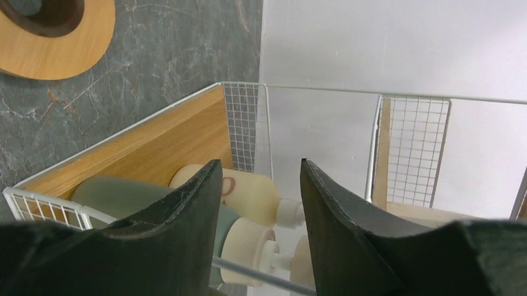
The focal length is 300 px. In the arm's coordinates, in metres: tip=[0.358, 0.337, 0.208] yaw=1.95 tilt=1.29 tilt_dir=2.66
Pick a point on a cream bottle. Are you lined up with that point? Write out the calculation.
Cream bottle: at (250, 196)
Spot straight below the gripper: (18, 138)
Gap right in the picture ≈ 0.140 m
Gap up in the picture ≈ -0.085 m
Picture right, in the arm's axes = (cos(yaw), sin(yaw)) = (cos(1.95), sin(1.95)) = (-0.370, 0.929)
Picture up, in the arm's axes = (-sin(yaw), cos(yaw)) = (-0.929, -0.370)
Move = gap right · picture right + gap up · picture up = 0.140 · (-0.370, 0.929) + (-0.085) · (-0.929, -0.370) = (0.027, 0.162) m
Goal = tip + move = (0.358, 0.337) + (0.027, 0.162) = (0.385, 0.499) m
Length of the move = √(0.027² + 0.162²) = 0.164 m
Lined up (within 0.02 m)? 0.164 ≥ 0.02, so no
